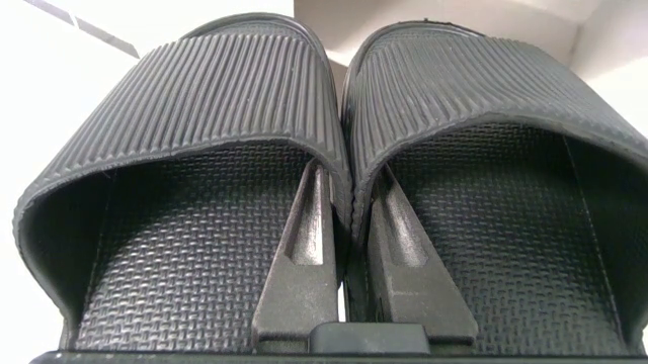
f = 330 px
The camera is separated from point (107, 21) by 30 in.
